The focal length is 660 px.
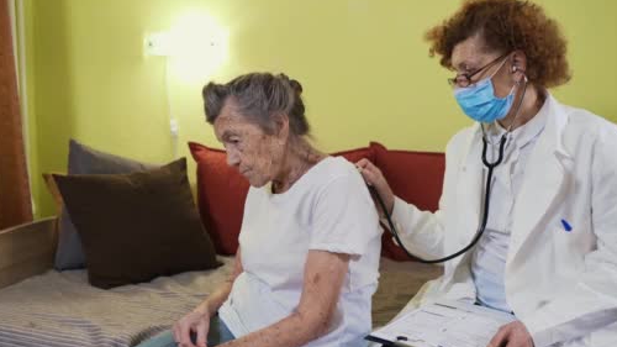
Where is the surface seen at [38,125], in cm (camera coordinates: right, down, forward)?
(-123, -22, 306)

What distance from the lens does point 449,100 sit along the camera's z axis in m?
2.53

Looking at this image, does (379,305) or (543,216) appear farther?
(379,305)

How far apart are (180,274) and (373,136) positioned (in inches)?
37.3

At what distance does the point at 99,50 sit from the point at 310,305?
2033mm

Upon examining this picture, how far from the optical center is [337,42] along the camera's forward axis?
8.66 ft

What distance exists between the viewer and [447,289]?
5.01 feet

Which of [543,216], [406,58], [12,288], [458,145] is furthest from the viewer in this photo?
[406,58]

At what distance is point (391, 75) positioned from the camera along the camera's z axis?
8.48ft

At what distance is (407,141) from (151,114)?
1.13 m

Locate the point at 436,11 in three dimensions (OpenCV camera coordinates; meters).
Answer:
(0.48, -0.61, 2.50)

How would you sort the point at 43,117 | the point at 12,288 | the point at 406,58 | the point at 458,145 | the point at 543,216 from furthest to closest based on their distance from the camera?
1. the point at 43,117
2. the point at 406,58
3. the point at 12,288
4. the point at 458,145
5. the point at 543,216

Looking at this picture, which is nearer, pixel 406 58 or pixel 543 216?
pixel 543 216

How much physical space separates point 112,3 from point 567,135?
2.16 metres

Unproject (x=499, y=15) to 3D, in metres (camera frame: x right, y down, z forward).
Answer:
(0.41, -0.34, 1.43)

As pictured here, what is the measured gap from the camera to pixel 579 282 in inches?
50.7

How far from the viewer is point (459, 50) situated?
148 cm

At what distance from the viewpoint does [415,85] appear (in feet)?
8.41

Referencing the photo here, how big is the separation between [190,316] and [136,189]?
0.77m

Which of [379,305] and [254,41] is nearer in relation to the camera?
[379,305]

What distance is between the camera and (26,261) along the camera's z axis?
7.34 ft

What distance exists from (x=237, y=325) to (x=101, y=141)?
1.74 meters

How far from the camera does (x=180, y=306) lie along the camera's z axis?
193 centimetres
